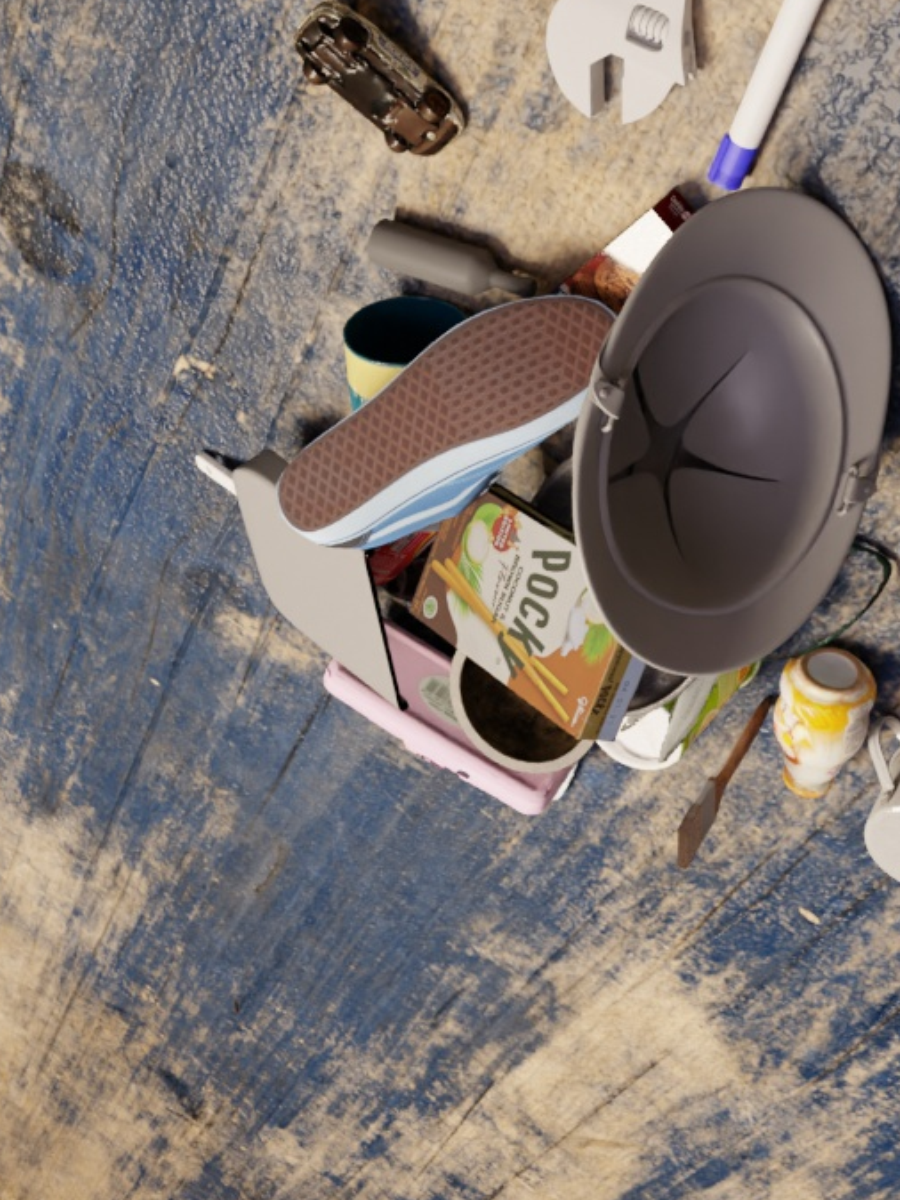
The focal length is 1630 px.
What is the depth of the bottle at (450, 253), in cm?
103.3
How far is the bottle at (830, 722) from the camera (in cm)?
109.4
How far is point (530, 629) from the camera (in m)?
1.019
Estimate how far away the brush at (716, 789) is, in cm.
110.1
